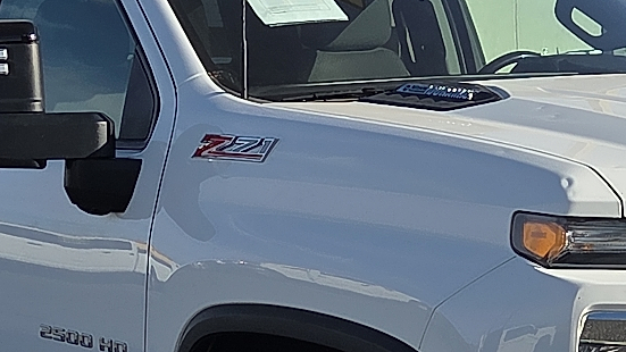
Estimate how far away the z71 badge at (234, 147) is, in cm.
406.8
